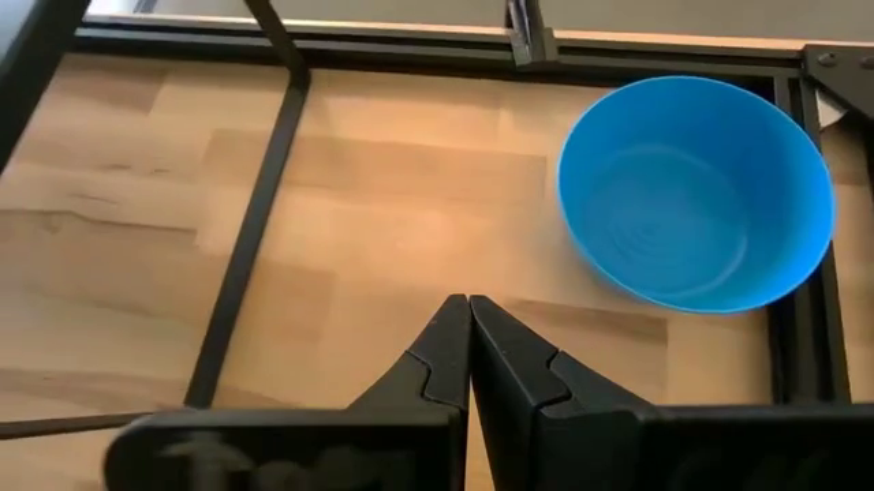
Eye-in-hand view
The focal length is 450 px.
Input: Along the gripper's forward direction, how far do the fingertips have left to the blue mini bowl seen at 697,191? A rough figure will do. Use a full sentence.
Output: The forward distance from the fingertips along the gripper's axis to the blue mini bowl seen at 697,191 is 0.15 metres.
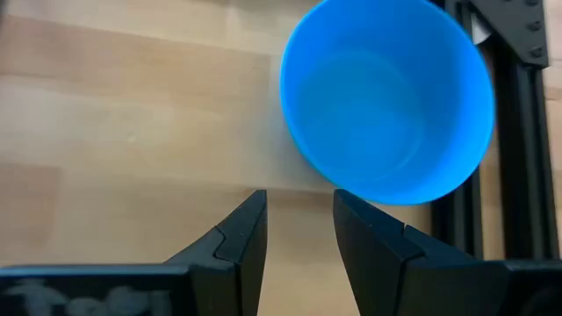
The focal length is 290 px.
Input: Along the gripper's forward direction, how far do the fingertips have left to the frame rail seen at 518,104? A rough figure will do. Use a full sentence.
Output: The forward distance from the fingertips along the gripper's axis to the frame rail seen at 518,104 is 0.11 metres.
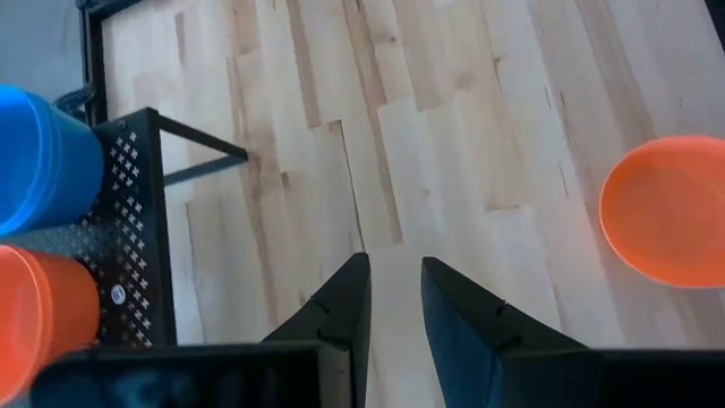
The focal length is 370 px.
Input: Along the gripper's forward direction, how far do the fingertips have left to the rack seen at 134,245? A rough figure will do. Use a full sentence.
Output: The forward distance from the fingertips along the gripper's axis to the rack seen at 134,245 is 0.18 metres.
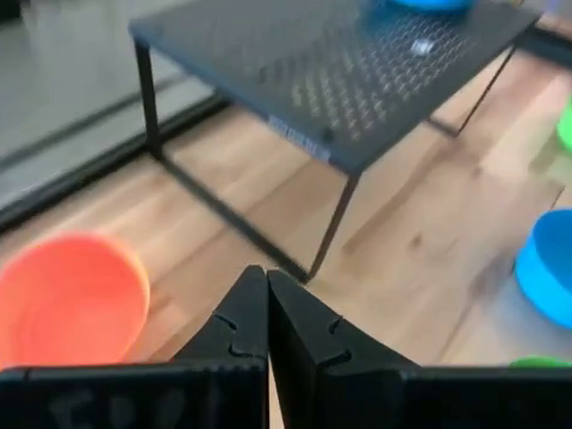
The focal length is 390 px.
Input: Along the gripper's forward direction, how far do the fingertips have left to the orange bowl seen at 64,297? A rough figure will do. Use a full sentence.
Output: The forward distance from the fingertips along the gripper's axis to the orange bowl seen at 64,297 is 0.18 metres.
